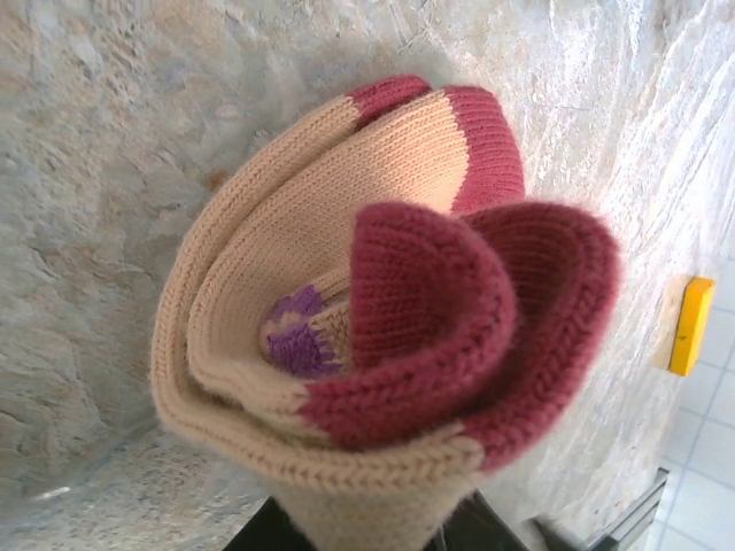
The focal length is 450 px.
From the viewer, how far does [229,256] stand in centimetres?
8.6

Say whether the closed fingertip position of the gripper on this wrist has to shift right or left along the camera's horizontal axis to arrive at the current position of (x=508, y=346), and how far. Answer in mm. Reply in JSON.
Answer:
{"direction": "right", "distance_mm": 17}

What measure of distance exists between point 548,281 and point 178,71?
0.075m

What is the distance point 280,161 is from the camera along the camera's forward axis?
0.299ft

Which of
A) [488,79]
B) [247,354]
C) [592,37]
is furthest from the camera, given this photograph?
[592,37]

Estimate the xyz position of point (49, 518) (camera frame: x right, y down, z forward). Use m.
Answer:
(-0.062, 0.047, 0.088)

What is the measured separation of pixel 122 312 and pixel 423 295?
0.059 meters

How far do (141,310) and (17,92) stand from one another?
0.042 metres

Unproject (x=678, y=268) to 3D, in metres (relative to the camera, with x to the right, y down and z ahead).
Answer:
(0.252, -0.008, 0.359)

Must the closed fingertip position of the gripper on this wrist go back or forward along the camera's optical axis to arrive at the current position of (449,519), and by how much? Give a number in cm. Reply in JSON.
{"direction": "back", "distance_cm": 4.0}

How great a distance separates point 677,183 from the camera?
0.996 ft

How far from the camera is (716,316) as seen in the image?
1.826 feet

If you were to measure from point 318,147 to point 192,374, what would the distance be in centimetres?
5.2

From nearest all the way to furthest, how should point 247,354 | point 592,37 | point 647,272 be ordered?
point 247,354, point 592,37, point 647,272

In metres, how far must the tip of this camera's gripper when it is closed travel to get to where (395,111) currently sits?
0.071

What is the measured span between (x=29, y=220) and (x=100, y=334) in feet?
0.079

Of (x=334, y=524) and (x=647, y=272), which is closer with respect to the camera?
(x=334, y=524)

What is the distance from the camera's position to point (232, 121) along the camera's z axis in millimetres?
92

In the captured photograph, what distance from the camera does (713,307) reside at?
0.558 meters

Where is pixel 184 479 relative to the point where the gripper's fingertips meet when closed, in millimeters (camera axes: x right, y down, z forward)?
(-44, 15, 10)

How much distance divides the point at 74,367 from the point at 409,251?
6.7 centimetres

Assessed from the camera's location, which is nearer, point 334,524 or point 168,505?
point 334,524

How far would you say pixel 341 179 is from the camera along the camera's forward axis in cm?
9.7

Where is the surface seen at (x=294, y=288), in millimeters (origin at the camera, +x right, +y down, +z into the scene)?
(-15, 2, 97)

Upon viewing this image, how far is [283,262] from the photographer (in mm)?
93

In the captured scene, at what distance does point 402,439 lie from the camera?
55 mm

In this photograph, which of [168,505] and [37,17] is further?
[168,505]
